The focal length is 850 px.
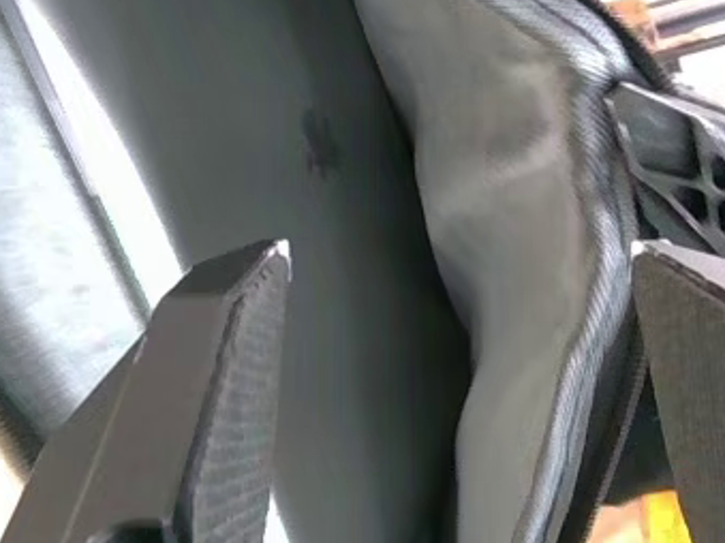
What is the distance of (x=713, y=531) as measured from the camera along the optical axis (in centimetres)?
8.4

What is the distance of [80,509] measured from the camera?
0.211ft

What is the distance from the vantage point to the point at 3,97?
0.138 meters

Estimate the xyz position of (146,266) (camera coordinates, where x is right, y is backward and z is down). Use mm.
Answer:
(-39, -154, -1)

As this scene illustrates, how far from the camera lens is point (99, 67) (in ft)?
0.497

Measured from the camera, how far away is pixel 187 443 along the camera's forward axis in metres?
0.068

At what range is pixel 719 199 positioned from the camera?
173mm

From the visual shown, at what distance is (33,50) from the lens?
5.54 inches

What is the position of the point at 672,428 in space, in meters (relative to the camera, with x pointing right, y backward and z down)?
(0.035, -0.097, 0.018)

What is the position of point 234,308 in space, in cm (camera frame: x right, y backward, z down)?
(-1.2, -8.1, 0.3)

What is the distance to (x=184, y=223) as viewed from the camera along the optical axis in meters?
0.163

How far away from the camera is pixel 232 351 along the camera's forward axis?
76mm
